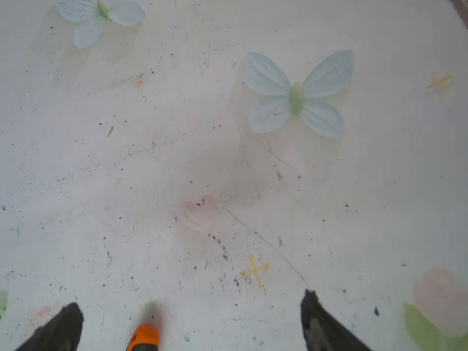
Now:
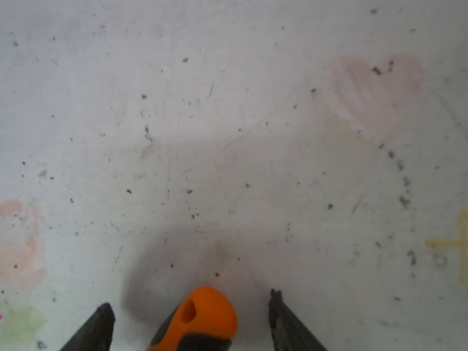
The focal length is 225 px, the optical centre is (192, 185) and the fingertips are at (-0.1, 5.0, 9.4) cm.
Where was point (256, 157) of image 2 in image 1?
[158, 253]
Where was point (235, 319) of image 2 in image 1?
[157, 334]
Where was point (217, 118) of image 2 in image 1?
[138, 240]
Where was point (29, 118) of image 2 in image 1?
[52, 261]
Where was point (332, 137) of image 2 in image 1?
[188, 236]
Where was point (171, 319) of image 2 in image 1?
[129, 343]
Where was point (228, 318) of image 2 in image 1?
[154, 335]
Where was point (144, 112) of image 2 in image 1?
[105, 245]
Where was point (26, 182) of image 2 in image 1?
[52, 294]
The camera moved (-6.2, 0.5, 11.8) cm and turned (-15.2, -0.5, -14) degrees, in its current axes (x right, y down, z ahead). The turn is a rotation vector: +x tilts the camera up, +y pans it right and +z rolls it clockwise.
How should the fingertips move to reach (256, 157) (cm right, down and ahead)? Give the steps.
Same point in image 1: (158, 253)
Lens distortion: small
Corrected for the turn = (158, 253) rotated by (15.2, 0.5, 14) degrees = (154, 182)
Disparity in x = 154 - 256 = -102 px
Pixels from centre = 154 - 192 = -38 px
Depth = (focal length × move right - pixels from centre × move ahead) / disparity = (225 × (-6.2) - (-38) × 11.8) / (-102) = (-1395 - (-448.4)) / (-102) = -946.6 / (-102) = 9.3 cm
Right of the camera = (x - centre x) × depth / focal length = (256 - 192) × 9.3 / 225 = 2.6 cm
Down from the camera = (y - centre y) × depth / focal length = (157 - 185) × 9.3 / 225 = -1.2 cm
From the fingertips = (right, down, depth) - fingertips = (2.6, -1.2, 9.3) - (-0.1, 5.0, 9.4) = (2.7, -6.2, -0.1) cm
Between the fingers? no
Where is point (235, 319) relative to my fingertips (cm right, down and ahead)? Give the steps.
Same point in image 1: (157, 334)
Lens distortion: small
Corrected for the turn = (157, 334) rotated by (15.2, 0.5, 14) degrees = (139, 249)
Disparity in x = 139 - 235 = -96 px
Pixels from centre = 139 - 192 = -53 px
Depth = (focal length × move right - pixels from centre × move ahead) / disparity = (225 × (-6.2) - (-53) × 11.8) / (-96) = (-1395 - (-625.4)) / (-96) = -769.6 / (-96) = 8.0 cm
Right of the camera ≈ 1.5 cm
Down from the camera ≈ 4.5 cm
From the fingertips = (right, down, depth) - fingertips = (1.5, 4.5, 8.0) - (-0.1, 5.0, 9.4) = (1.6, -0.5, -1.4) cm
Between the fingers? maybe
